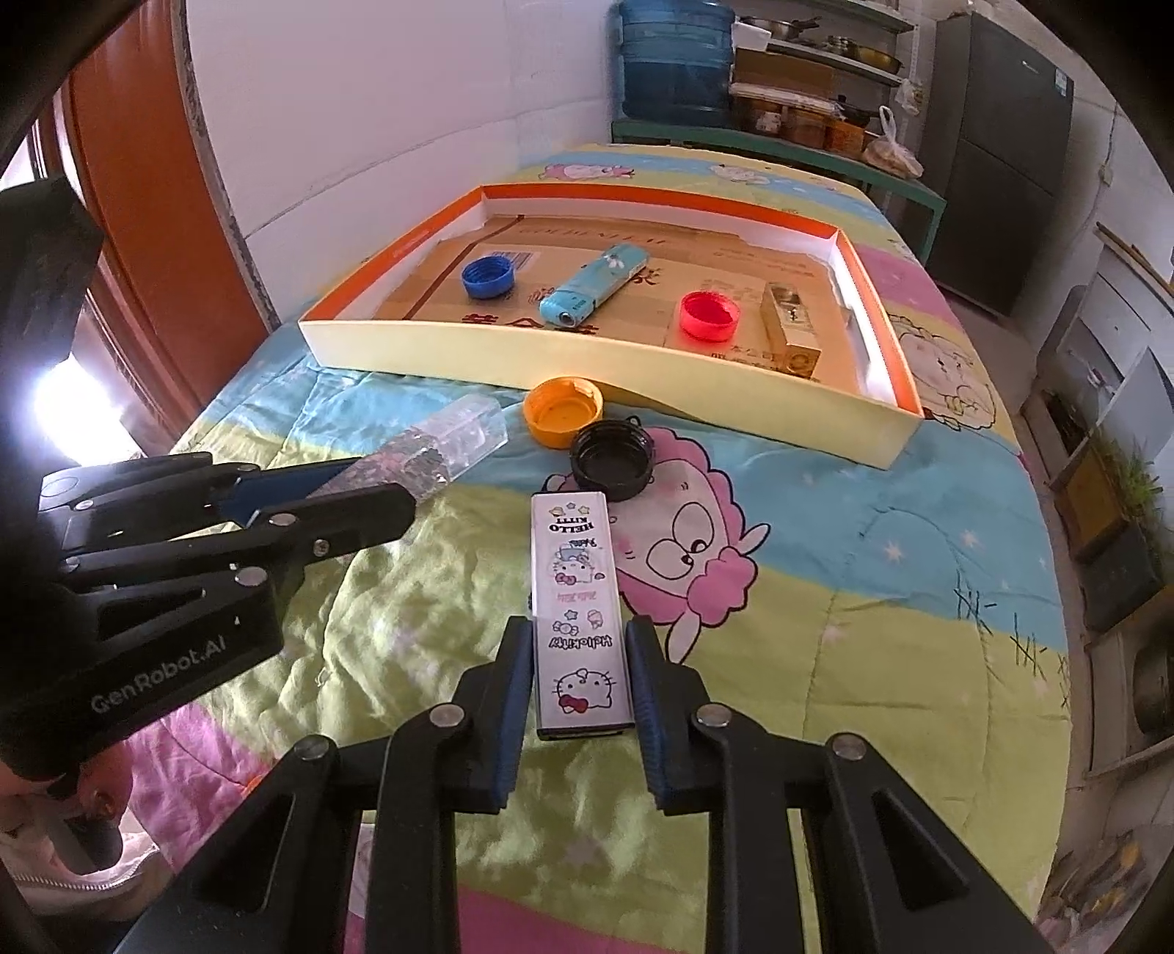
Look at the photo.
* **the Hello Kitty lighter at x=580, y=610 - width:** 0.025 m
